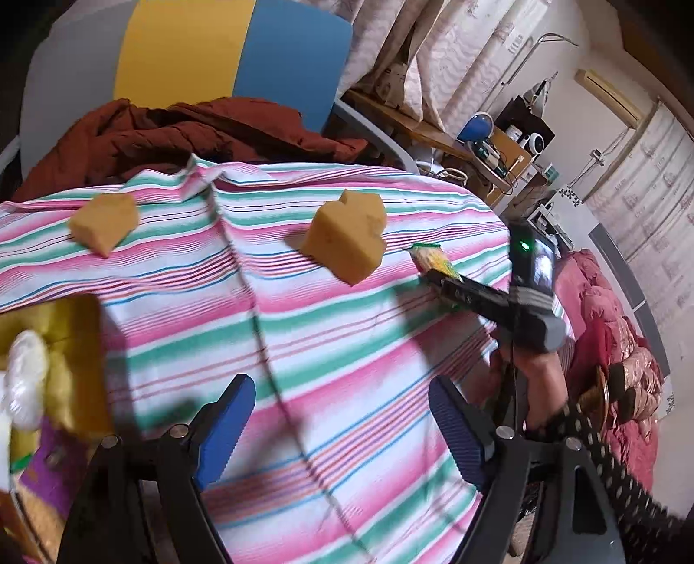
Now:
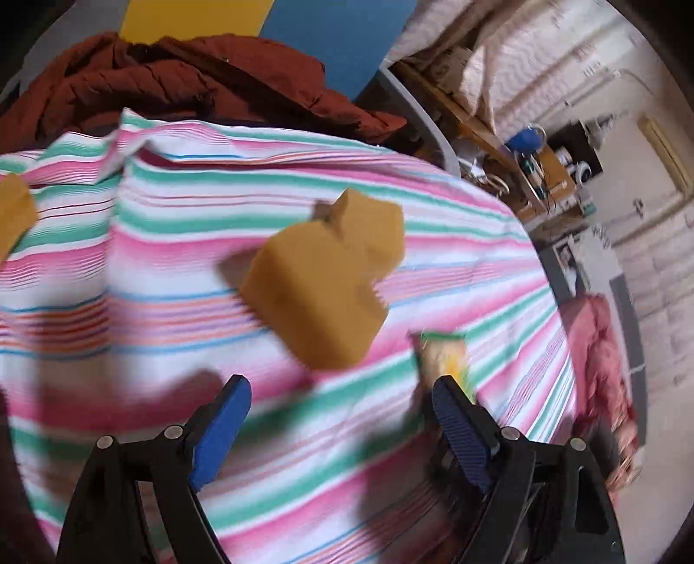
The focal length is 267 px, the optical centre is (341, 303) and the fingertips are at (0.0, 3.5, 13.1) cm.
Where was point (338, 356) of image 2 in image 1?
[365, 264]
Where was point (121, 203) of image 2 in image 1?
[218, 207]
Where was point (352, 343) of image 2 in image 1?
[371, 255]
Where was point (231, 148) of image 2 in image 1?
[269, 176]
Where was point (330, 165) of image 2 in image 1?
[328, 180]
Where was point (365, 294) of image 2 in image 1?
[372, 233]
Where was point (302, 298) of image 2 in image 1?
[341, 236]
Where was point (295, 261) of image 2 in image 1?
[334, 217]
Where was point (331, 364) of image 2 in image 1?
[361, 273]
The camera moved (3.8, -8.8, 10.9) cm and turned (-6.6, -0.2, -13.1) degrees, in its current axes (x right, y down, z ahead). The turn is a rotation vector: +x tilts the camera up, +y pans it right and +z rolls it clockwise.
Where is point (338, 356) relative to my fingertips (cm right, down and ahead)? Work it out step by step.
Same point in image 1: (365, 264)
Lens distortion: small
With the camera's turn undone = (365, 264) rotated by (6.6, 0.2, 13.1) degrees = (378, 239)
Shift in y = 239 − 356 = -117 px
Pixels from centre = 239 − 303 = -64 px
Depth = (focal length × move down − pixels from centre × move ahead) ÷ shift = (267 × (-8.8) − (-64) × 10.9) ÷ (-117) = (-2349.6 − (-697.6)) ÷ (-117) = -1652 ÷ (-117) = 14.1 cm
Right of the camera = (x − centre x) × depth ÷ focal length = (338 − 341) × 14.1 ÷ 267 = -0.2 cm
Down from the camera = (y − centre y) × depth ÷ focal length = (356 − 303) × 14.1 ÷ 267 = 2.8 cm
Offset = (right, down, depth) − fingertips = (-0.2, 2.8, 14.1) − (0.0, 3.5, 13.1) = (-0.2, -0.7, 1.0) cm
Between the fingers? maybe
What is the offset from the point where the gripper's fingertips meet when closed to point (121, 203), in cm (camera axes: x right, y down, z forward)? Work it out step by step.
Same point in image 1: (218, 207)
Lens distortion: too large to triangulate
Estimated depth ≈ 11.5 cm
Right of the camera ≈ -13.7 cm
Down from the camera ≈ -6.2 cm
Offset = (right, down, depth) − fingertips = (-13.7, -6.2, 11.5) − (0.0, 3.5, 13.1) = (-13.7, -9.7, -1.6) cm
Between the fingers? no
